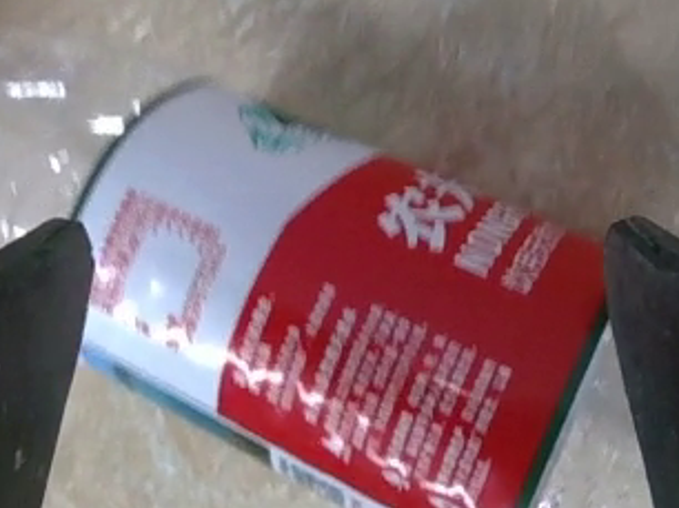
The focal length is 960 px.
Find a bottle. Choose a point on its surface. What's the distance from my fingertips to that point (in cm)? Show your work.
Where the fingertips would meet: at (345, 237), depth ≈ 15.0 cm
Bottle: at (347, 309), depth ≈ 15.3 cm
Ahead = object depth − fingertip depth = 15.3 − 15.0 = 0.3 cm
Right of the fingertips ≈ 0.0 cm
Down from the fingertips ≈ 1.2 cm
Straight-line distance = √(ahead² + right² + down²) = √(0.3² + 0.0² + 1.2²) = 1.2 cm
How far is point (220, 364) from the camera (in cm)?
15.9
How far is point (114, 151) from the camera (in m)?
0.17
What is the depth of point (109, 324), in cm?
16.8
